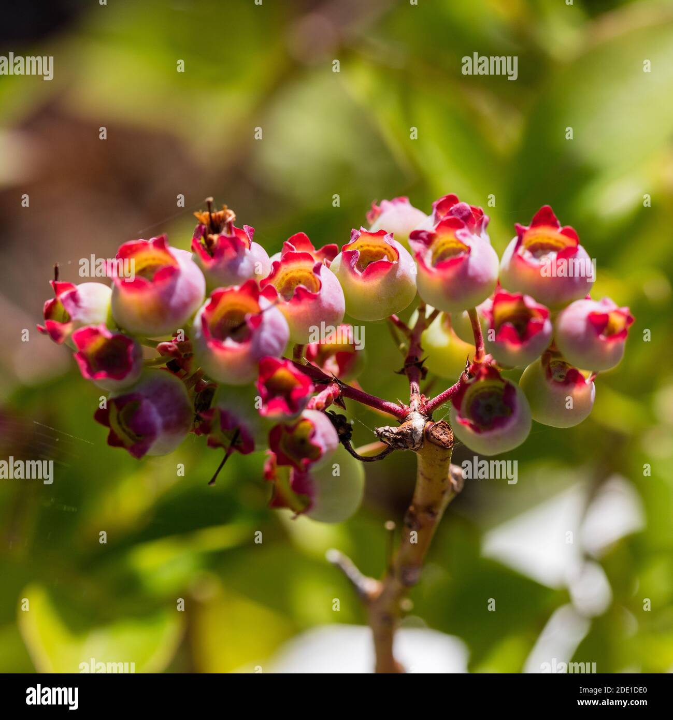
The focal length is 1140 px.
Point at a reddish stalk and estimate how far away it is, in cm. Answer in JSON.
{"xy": [354, 391], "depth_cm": 12.6}
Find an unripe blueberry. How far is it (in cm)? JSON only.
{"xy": [238, 333], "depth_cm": 11.8}
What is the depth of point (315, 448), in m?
0.121
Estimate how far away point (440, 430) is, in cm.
12.4
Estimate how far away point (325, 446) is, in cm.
12.1
